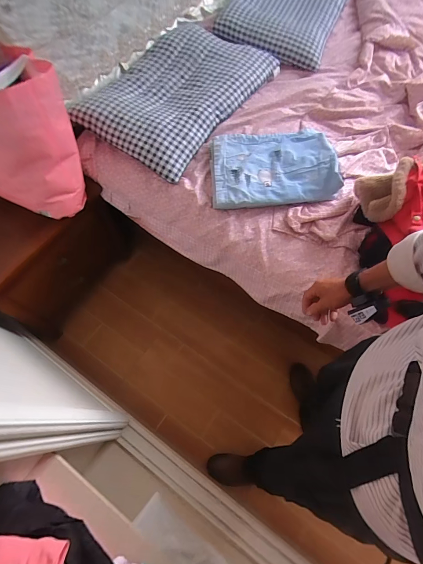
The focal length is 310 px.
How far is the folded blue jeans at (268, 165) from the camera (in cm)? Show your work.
Endpoints: (211, 175), (340, 167)
Actual size ~ 38.5 cm
Size in pixels = sqrt((340 - 211)**2 + (175 - 167)**2) = 129 px
Depth = focal length * actual size / size in pixels = 310 * 38.5 / 129 = 92.5 cm
